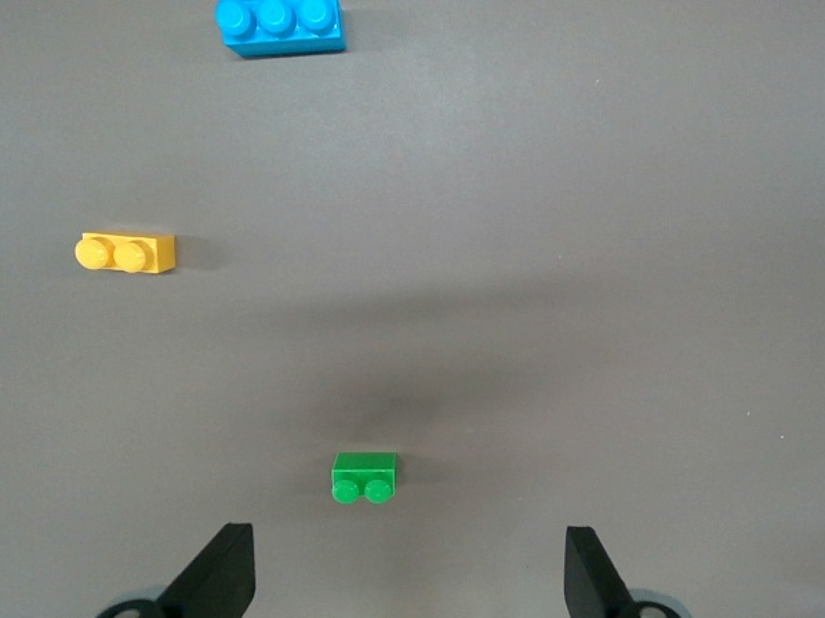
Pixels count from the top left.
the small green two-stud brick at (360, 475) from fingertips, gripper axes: Left by 7.7 centimetres, down by 11.2 centimetres and forward by 37.2 centimetres
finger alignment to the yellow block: Left by 25.4 centimetres and up by 10.7 centimetres
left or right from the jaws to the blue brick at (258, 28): Left
